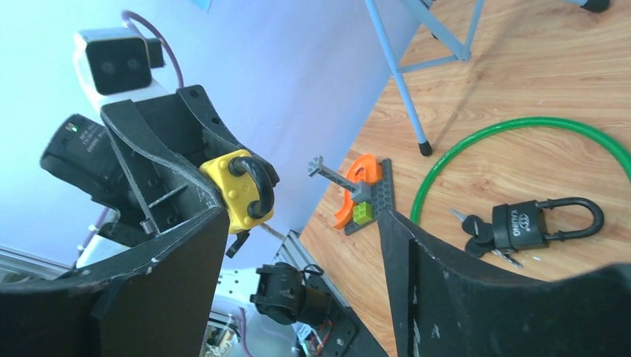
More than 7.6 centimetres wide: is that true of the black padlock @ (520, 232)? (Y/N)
N.
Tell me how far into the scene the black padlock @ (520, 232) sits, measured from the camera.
35.1 centimetres.
